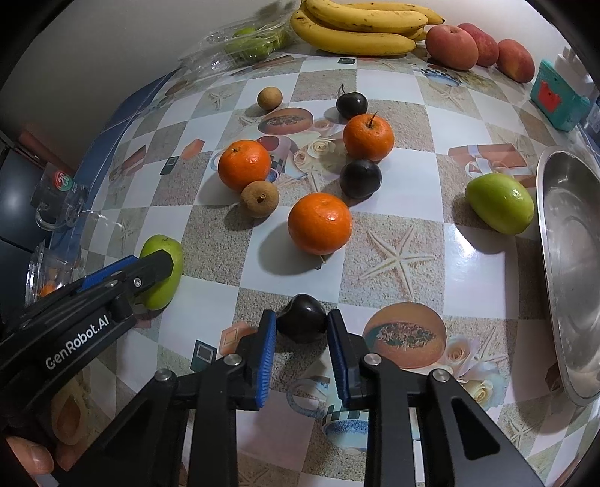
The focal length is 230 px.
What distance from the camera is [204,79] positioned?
0.269m

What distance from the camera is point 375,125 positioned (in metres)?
0.132

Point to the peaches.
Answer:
[479,49]

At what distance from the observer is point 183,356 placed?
0.147m

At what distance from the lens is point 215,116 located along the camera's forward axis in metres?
0.217

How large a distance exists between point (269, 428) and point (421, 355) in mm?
107

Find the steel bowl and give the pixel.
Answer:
(570,262)

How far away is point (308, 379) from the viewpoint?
0.410 ft

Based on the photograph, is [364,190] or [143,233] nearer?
[364,190]

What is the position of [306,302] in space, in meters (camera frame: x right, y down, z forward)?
(0.004, 0.024, 0.120)

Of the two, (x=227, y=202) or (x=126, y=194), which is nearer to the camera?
(x=227, y=202)

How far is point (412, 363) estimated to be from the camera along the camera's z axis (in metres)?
0.114

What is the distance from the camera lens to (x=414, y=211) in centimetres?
13.9

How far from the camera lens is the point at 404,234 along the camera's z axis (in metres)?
0.137

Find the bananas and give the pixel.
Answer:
(359, 37)

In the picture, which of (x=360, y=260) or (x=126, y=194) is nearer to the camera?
(x=360, y=260)

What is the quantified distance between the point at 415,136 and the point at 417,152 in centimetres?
1.8

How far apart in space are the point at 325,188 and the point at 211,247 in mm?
96

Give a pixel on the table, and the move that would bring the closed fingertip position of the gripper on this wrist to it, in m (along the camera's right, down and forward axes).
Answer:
(394, 239), offset (0.060, -0.048, 0.009)

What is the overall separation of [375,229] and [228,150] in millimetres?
118

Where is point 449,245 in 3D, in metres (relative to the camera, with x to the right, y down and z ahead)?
(0.099, -0.008, 0.128)

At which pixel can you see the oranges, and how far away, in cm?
[319,222], 12.0 cm
